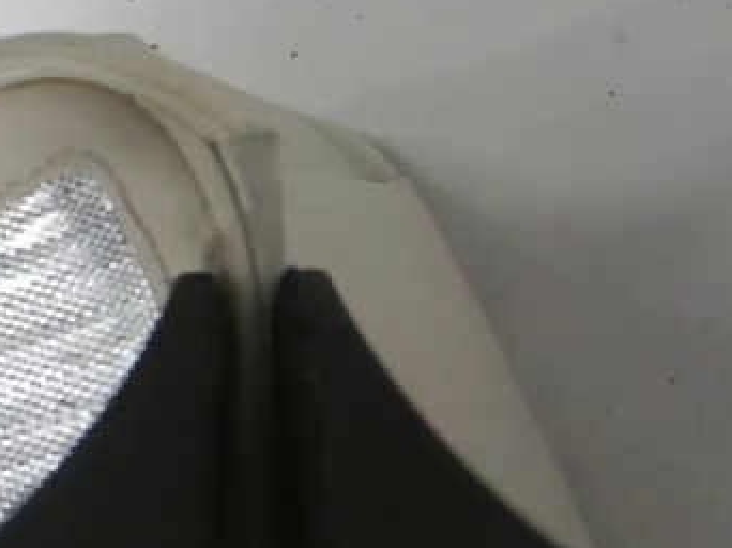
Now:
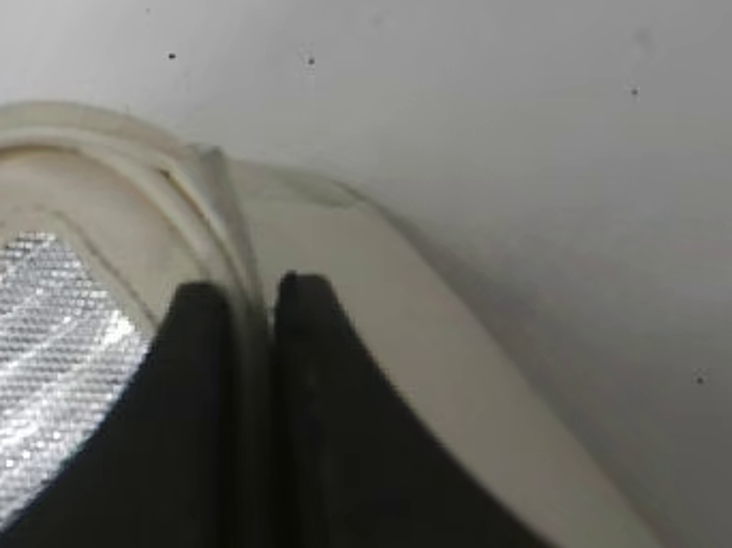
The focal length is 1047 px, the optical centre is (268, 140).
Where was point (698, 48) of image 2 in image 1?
[678, 51]
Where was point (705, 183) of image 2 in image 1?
[680, 184]
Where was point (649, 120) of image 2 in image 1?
[627, 121]
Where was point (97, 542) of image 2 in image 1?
on the gripper
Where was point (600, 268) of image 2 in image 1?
[575, 267]
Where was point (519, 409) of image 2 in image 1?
[491, 406]
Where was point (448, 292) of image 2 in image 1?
[423, 287]
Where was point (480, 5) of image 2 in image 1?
[463, 2]
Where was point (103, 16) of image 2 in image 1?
[81, 1]
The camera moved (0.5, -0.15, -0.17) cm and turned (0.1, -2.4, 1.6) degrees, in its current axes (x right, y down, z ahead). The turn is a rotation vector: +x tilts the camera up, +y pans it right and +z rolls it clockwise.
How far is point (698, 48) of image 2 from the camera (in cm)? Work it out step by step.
Match in image 1: (678, 51)
Lens distortion: small
Corrected for the turn = (678, 51) rotated by (-0.1, 2.4, -1.6) degrees = (727, 39)
Disparity in x = 727 - 698 = 29 px
Pixels from centre = 727 - 268 = 459 px
Depth = (focal length * move right - pixels from centre * move ahead) / disparity = (1047 * 0.5 - 459 * (-0.17)) / 29 = (523.5 - (-78.03)) / 29 = 601.53 / 29 = 20.7 cm
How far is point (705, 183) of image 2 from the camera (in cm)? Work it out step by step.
Match in image 1: (680, 184)
Lens distortion: small
Corrected for the turn = (680, 184) rotated by (-0.1, 2.4, -1.6) degrees = (733, 174)
Disparity in x = 733 - 705 = 28 px
Pixels from centre = 733 - 268 = 465 px
Depth = (focal length * move right - pixels from centre * move ahead) / disparity = (1047 * 0.5 - 465 * (-0.17)) / 28 = (523.5 - (-79.05)) / 28 = 602.55 / 28 = 21.5 cm
